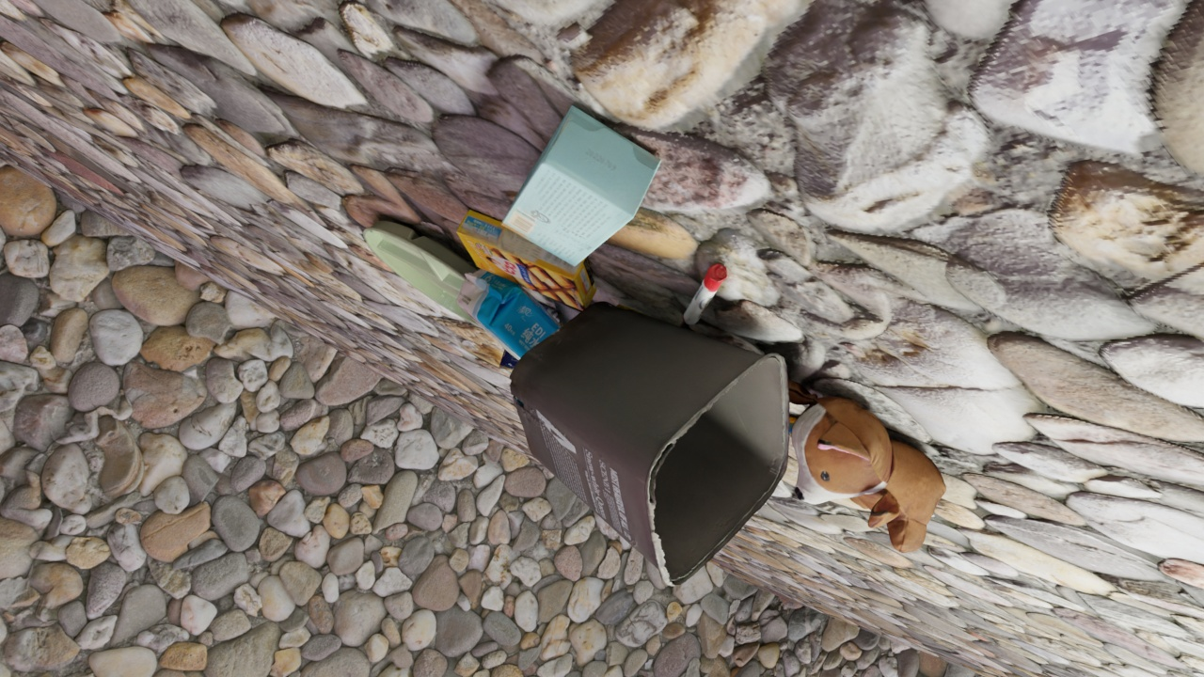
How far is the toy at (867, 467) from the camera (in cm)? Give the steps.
Opposite edges: (791, 429), (937, 505)
Physical span ≈ 17.0 cm
Span in pixels = √((937 − 791)² + (505 − 429)²) = 165 px
Focal length ≈ 860 px
Depth = focal length × physical span ÷ span in pixels = 860 × 17.0 ÷ 165 = 88.6 cm
